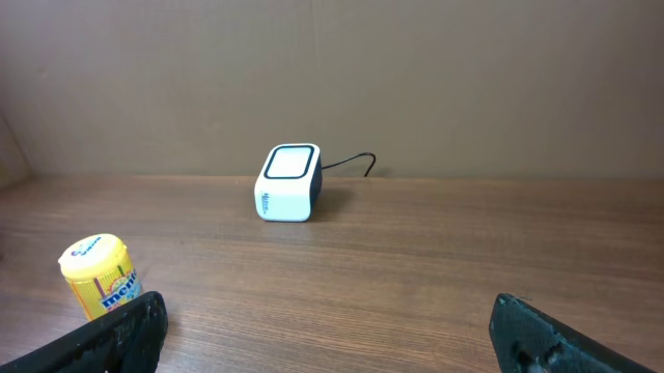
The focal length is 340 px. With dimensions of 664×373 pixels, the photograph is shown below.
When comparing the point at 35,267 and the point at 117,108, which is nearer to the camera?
the point at 35,267

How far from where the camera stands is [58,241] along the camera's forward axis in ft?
1.782

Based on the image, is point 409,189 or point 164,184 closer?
point 409,189

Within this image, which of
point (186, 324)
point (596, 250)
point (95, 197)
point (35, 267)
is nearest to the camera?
point (186, 324)

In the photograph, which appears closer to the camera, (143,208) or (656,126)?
(656,126)

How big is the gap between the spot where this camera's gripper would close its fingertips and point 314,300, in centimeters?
28.3

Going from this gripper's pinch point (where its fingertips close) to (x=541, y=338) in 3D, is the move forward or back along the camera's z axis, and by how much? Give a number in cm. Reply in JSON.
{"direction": "back", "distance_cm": 2.2}

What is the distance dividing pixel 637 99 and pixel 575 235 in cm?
25.8

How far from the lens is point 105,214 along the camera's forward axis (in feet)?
2.034

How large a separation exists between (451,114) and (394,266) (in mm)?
311

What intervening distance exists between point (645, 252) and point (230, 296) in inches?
18.61

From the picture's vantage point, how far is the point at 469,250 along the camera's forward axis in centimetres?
41.5

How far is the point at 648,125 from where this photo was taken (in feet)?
1.666

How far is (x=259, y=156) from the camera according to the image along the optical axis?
0.713 m

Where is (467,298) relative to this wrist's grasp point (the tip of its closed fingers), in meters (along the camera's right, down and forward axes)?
(0.142, 0.081, 0.248)

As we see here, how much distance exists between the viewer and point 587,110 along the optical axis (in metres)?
0.521

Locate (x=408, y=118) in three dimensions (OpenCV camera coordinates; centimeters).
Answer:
(14.2, -11.9, 60.0)

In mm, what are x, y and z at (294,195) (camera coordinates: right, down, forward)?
(-51, 15, 501)

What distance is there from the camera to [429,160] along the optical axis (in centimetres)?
62.2

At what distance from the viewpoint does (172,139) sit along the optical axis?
0.749m

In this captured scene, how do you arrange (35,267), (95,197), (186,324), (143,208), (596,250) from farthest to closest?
1. (95,197)
2. (143,208)
3. (35,267)
4. (596,250)
5. (186,324)

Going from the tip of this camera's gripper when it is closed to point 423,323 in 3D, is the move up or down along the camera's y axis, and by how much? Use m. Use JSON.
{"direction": "down", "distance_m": 0.097}

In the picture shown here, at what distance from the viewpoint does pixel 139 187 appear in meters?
0.730

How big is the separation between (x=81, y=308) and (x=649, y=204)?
74.7cm

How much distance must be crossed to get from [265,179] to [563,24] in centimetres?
49.5

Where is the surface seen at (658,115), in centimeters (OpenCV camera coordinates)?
(49.3, -10.5, 50.0)

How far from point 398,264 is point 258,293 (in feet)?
0.550
